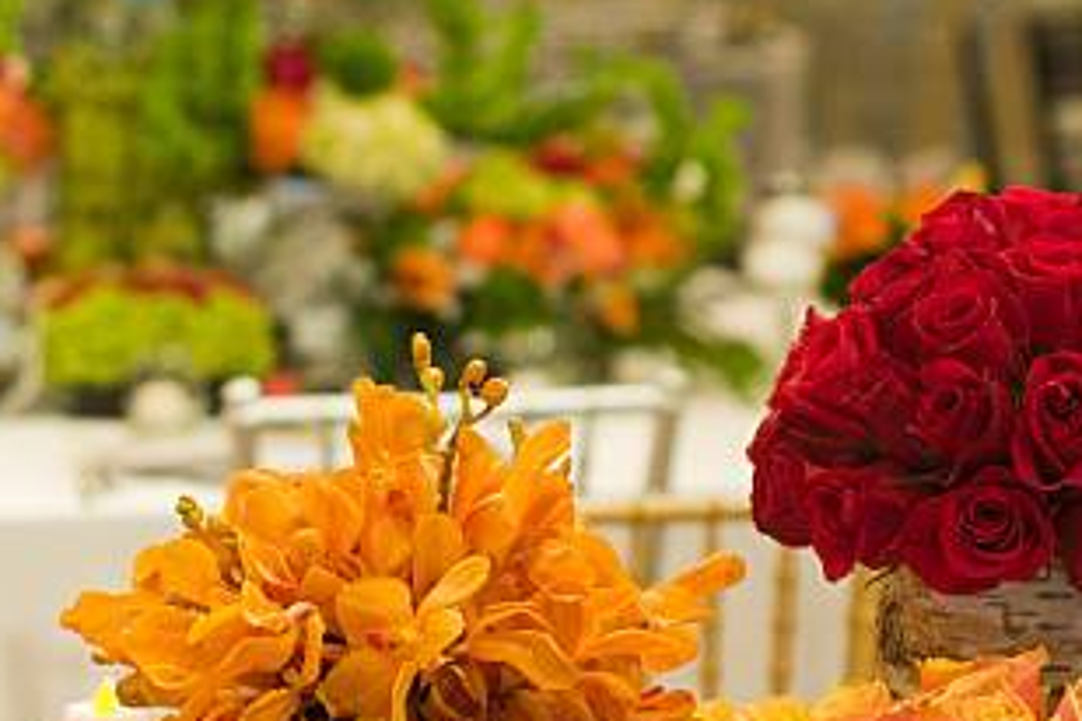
depth from camera for the red rose bouquet @ 1066,407
(Unit: cm) Reply in plain English.
Answer:
From the lens, the red rose bouquet @ 1066,407 is about 222 centimetres away.
